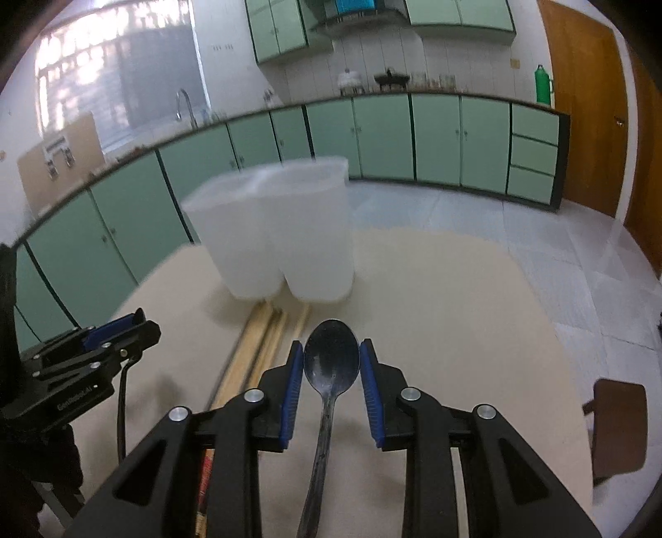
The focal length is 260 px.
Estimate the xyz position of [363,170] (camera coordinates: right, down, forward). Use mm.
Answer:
(277, -942, 2001)

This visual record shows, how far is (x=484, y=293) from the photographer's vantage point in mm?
225

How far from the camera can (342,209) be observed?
0.199 m

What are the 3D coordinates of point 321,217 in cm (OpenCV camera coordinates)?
(-0.7, -4.9, 18.8)

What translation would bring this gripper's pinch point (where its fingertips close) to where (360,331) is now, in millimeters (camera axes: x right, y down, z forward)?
(24, 7, 89)

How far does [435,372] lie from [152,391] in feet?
0.854

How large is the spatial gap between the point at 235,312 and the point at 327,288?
10.5 centimetres

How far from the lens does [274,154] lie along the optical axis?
172.7 cm

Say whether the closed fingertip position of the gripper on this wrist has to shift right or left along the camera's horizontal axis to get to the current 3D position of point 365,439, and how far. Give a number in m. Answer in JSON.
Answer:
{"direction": "right", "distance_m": 0.022}

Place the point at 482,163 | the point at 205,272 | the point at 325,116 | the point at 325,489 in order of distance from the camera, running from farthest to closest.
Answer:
the point at 325,116
the point at 482,163
the point at 205,272
the point at 325,489

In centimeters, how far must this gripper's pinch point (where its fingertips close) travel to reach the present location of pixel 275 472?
9.8

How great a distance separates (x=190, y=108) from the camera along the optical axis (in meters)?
1.357

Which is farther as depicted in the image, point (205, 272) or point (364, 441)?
point (205, 272)

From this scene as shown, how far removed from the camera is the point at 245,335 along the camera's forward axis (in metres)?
0.232

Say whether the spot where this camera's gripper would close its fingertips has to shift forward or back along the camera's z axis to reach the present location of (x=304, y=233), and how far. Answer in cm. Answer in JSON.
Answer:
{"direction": "forward", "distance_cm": 6.7}

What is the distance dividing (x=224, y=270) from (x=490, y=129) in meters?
1.852

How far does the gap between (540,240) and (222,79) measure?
2724 mm

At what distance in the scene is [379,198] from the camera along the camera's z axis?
1.731 m

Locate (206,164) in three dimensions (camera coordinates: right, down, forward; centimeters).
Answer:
(-74.7, -70.3, 127.5)

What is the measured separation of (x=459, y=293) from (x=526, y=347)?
0.090 metres

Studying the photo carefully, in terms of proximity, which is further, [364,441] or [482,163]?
[482,163]

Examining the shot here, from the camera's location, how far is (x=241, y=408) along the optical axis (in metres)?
0.069

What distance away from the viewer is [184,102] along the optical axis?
129.6 cm

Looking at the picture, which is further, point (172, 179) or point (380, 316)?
point (172, 179)

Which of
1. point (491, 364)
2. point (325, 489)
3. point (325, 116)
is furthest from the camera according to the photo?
point (325, 116)

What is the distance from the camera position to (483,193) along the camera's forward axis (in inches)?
61.45

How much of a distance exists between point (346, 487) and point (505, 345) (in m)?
0.167
